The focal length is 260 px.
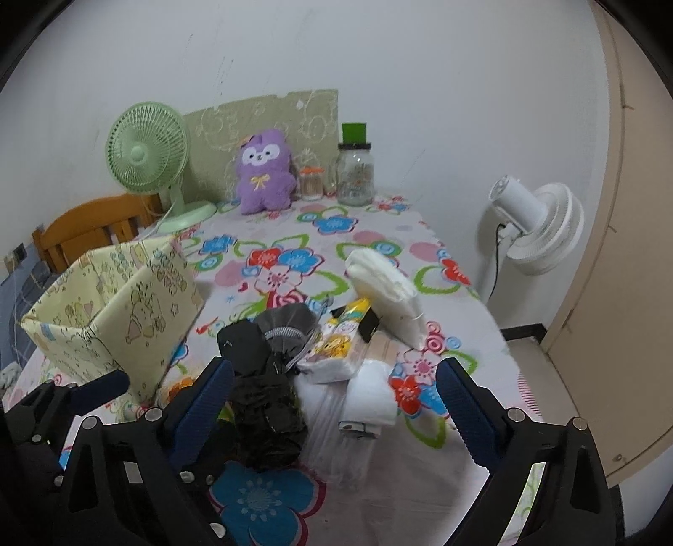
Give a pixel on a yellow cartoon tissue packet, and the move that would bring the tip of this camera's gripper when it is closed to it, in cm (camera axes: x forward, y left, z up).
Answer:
(340, 340), offset (6.2, -0.3, -0.3)

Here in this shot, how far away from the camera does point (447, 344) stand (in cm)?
23.4

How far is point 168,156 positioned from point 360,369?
54.0 centimetres

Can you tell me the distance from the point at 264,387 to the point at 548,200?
0.767m

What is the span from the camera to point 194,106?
0.502 m

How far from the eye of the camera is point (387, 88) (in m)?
0.507

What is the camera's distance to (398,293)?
0.585 feet

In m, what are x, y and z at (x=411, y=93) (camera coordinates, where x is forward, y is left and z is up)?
(0.509, -0.198, 0.504)

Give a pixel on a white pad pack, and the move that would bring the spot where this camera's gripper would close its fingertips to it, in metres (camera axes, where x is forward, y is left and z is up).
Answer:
(386,285), offset (0.056, -0.037, 0.038)

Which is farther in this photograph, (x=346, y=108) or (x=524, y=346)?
(x=524, y=346)

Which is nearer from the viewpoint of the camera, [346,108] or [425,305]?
[425,305]

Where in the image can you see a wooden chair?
(84, 227)

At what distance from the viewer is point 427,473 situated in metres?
0.138

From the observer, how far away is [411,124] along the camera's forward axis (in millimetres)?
562

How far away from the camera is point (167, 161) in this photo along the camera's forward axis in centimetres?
41.1

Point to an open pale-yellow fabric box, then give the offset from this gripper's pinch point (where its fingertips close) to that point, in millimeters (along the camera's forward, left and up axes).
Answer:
(113, 311), offset (18, 174, 18)

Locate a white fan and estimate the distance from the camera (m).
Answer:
(533, 227), 0.518 m

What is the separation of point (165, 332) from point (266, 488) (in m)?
0.172

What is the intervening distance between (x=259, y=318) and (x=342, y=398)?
4.07 inches

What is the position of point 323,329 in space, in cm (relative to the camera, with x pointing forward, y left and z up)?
(23.1, 1.0, -3.7)

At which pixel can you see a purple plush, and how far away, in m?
(263, 172), 0.525 m

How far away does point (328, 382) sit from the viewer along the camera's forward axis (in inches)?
8.20

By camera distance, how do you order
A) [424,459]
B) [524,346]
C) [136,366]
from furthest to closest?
1. [524,346]
2. [136,366]
3. [424,459]
